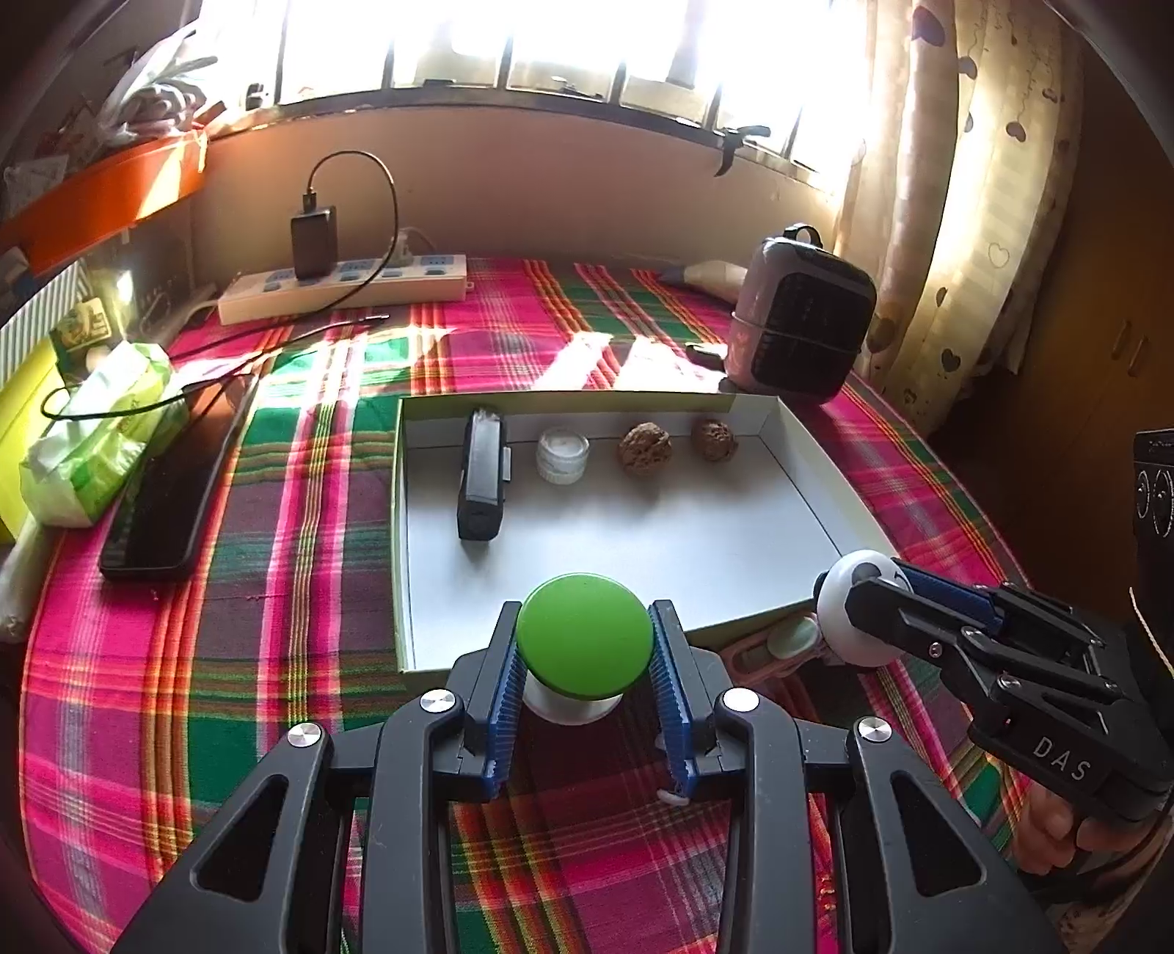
the box/the green-capped toy farther from lens: box
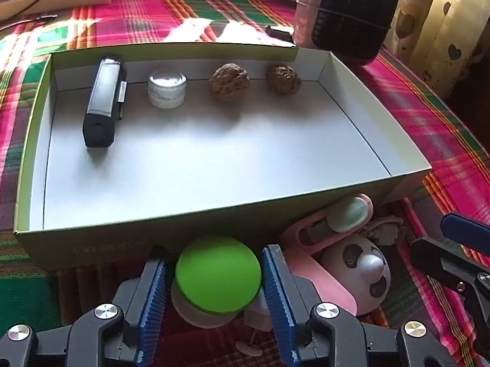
the small white jar @ [166, 87]/the pink hand fan @ [332, 226] farther from lens: small white jar
